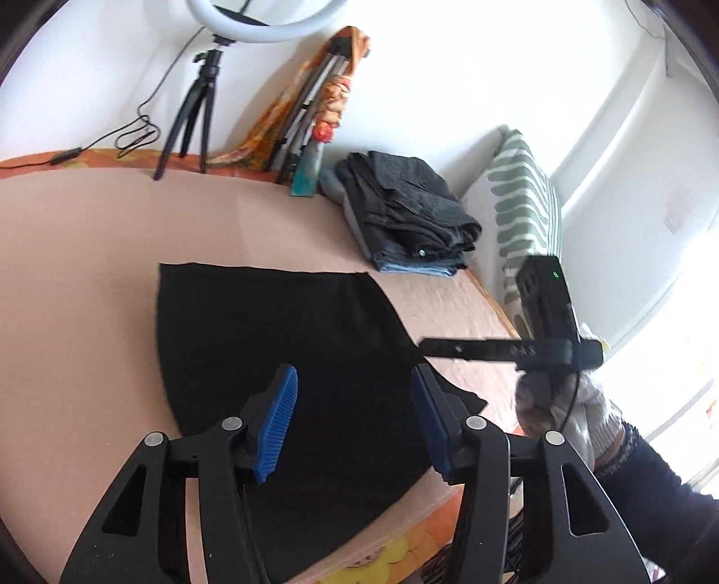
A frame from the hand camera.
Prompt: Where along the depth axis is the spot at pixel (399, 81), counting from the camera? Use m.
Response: around 0.443 meters

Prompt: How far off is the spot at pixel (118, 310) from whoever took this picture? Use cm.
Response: around 17.5 centimeters

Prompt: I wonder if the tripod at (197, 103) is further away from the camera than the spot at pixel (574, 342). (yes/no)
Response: yes

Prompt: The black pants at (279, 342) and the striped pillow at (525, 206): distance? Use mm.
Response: around 726 millimeters

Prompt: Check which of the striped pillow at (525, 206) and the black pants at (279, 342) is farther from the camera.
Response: the striped pillow

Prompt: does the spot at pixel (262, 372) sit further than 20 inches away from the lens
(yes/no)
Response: no

